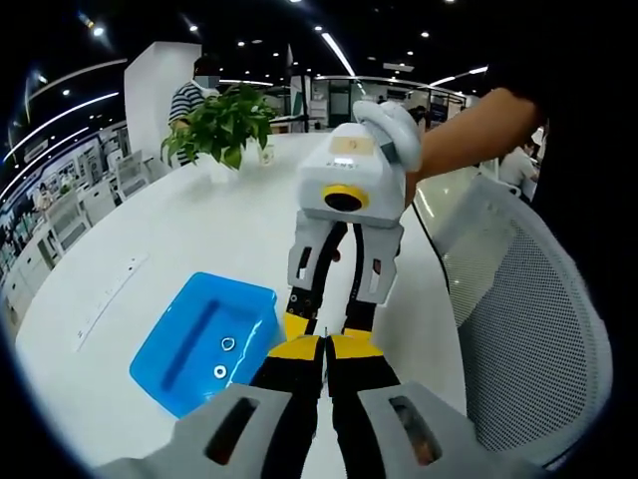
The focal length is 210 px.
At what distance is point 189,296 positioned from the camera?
221 millimetres

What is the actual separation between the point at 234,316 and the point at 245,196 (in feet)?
1.308

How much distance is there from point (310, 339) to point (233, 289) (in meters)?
0.162

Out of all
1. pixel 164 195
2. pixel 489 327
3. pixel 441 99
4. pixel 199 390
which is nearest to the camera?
pixel 199 390

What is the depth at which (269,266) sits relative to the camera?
1.070 ft

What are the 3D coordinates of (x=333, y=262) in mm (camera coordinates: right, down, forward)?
(15, 35, 333)

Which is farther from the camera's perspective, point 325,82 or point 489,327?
point 325,82

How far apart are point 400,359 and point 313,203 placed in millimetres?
192

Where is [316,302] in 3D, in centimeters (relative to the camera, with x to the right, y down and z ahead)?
(-0.6, 4.9, 16.3)

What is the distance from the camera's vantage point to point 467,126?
0.176 meters

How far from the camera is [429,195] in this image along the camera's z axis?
2473 mm

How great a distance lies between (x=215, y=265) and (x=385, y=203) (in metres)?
0.305

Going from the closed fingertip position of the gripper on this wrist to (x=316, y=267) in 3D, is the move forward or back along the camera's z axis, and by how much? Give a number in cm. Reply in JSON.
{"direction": "forward", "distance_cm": 5.1}

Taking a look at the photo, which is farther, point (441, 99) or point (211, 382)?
point (441, 99)

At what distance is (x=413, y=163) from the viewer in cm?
11.7

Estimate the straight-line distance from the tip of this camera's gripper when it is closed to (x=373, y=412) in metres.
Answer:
0.074

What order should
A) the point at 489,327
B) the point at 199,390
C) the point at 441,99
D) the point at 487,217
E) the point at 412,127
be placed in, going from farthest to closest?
the point at 441,99
the point at 487,217
the point at 489,327
the point at 199,390
the point at 412,127

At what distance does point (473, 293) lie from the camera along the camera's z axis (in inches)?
10.53

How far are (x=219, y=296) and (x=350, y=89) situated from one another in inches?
254.11

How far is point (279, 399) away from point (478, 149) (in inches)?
11.11

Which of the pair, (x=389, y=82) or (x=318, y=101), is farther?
(x=318, y=101)

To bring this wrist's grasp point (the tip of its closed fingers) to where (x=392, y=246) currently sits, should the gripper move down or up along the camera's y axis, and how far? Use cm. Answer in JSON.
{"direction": "up", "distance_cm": 5.4}

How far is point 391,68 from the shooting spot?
3.926m

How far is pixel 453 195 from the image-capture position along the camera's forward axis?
98.50 inches

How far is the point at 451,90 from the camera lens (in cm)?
394.4

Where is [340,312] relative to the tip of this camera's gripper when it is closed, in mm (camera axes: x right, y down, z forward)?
(18, 33, 140)

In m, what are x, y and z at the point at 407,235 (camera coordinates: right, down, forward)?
(0.164, -0.011, 0.391)
